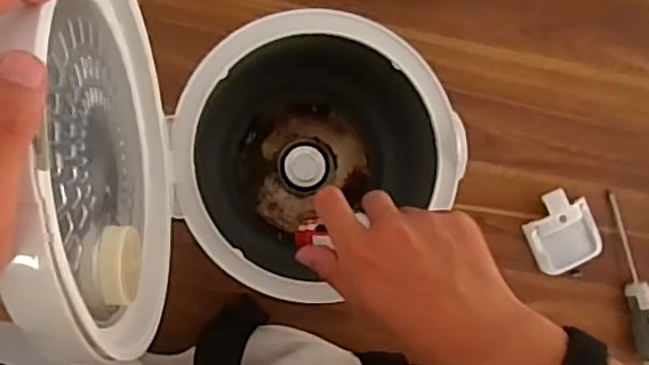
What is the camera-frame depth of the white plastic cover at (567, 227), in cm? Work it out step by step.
Edges: (545, 194), (577, 271)
True span across the line of sight ≈ 8.5 cm
Apparent span = √((577 − 545)² + (271 − 194)²) = 83 px
Focal length ≈ 660 px
Depth = focal length × true span ÷ apparent span = 660 × 8.5 ÷ 83 = 67.6 cm
